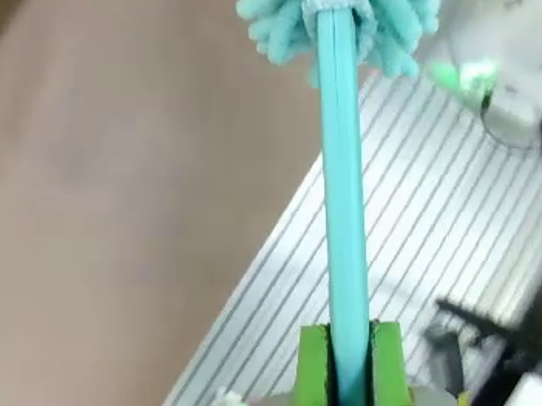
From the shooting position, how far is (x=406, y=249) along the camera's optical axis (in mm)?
886

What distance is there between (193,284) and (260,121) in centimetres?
21.5

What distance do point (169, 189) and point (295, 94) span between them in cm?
19.3

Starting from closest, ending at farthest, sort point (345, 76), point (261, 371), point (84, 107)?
point (345, 76)
point (84, 107)
point (261, 371)

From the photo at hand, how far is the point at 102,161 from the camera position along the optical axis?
0.644m

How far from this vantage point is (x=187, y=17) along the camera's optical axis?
2.137 ft

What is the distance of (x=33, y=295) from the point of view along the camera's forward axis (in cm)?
63.6

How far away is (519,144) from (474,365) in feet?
1.315

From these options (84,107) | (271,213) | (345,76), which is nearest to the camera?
(345,76)

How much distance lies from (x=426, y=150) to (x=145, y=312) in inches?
20.07

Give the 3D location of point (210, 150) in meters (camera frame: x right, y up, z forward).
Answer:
(-0.073, 0.063, 0.669)

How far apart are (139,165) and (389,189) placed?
0.410 m

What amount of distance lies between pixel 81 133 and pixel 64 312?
0.216 metres

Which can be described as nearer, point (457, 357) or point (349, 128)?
point (349, 128)

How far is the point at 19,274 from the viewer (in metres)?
0.631

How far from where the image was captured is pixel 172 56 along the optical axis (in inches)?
25.64

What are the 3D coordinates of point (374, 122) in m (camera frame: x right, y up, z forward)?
(0.162, 0.126, 0.866)

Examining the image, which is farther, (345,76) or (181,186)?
(181,186)

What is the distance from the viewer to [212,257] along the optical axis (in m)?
0.678

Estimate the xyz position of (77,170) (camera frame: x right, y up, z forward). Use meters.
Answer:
(-0.229, 0.038, 0.639)

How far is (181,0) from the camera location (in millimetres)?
648

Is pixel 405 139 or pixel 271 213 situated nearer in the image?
pixel 271 213

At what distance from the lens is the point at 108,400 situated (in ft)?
2.174
